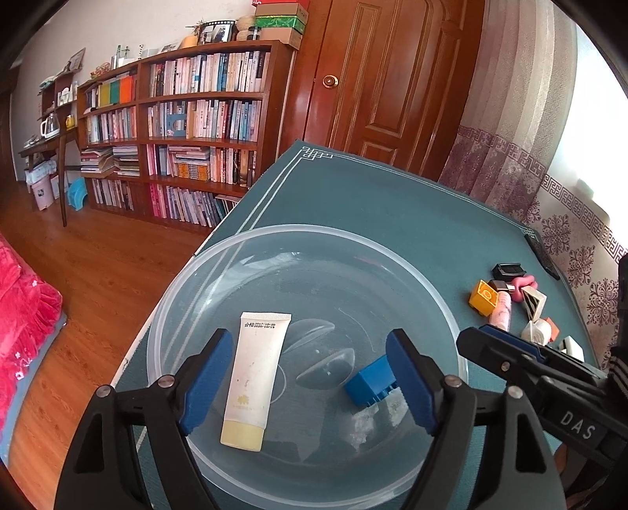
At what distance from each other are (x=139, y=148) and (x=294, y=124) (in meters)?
0.939

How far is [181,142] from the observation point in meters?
1.021

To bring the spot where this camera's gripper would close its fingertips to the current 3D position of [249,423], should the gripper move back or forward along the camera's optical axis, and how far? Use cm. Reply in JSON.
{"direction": "back", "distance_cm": 2.1}

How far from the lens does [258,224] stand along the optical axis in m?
0.281

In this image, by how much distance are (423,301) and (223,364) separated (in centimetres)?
16.9

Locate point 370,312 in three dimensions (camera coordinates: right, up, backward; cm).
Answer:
(5.4, -3.9, -20.7)

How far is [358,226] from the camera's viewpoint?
12.18 inches

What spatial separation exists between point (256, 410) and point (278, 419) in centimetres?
2.5

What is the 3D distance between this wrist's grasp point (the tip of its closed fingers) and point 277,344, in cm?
3.5

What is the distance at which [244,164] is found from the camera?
1105 millimetres

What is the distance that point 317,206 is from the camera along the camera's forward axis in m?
0.329

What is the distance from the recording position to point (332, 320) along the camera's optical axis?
19.5cm

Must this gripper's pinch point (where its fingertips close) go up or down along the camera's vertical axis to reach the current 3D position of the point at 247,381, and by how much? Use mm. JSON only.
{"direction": "down", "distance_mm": 32}

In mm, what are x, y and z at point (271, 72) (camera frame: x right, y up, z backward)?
(-156, 799, -737)

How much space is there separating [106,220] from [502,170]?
2244 mm

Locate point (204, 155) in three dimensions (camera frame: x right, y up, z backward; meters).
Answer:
(-0.557, 0.599, -1.089)

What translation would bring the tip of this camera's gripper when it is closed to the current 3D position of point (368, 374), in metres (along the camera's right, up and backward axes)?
(0.036, -0.029, -0.002)

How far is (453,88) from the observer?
2.514 ft

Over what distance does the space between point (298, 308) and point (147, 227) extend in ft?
5.205

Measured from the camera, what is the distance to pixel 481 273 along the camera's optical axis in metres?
0.291

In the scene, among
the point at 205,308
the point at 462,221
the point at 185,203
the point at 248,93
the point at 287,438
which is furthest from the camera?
the point at 185,203

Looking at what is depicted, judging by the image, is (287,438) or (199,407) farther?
(287,438)

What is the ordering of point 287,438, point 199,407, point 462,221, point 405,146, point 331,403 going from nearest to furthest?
1. point 199,407
2. point 287,438
3. point 331,403
4. point 462,221
5. point 405,146

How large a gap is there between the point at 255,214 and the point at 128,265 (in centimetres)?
122.4

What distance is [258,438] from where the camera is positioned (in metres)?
0.107

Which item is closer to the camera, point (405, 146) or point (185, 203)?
point (405, 146)

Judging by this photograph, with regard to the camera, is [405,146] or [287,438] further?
[405,146]
